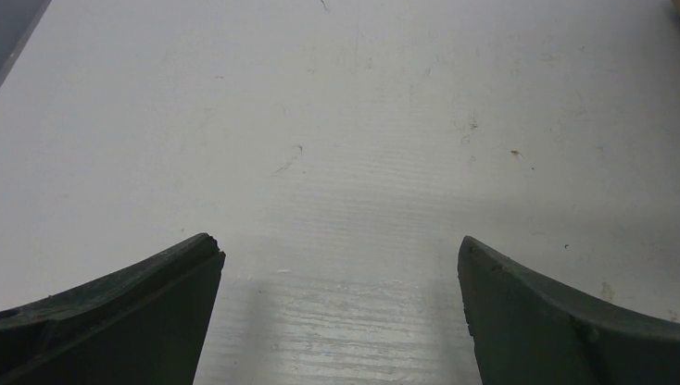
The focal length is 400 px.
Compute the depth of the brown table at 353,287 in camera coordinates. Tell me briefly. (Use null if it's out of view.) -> null
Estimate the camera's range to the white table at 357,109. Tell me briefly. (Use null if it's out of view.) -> The z-distance from the camera to the white table at 357,109 is 23.4 centimeters.
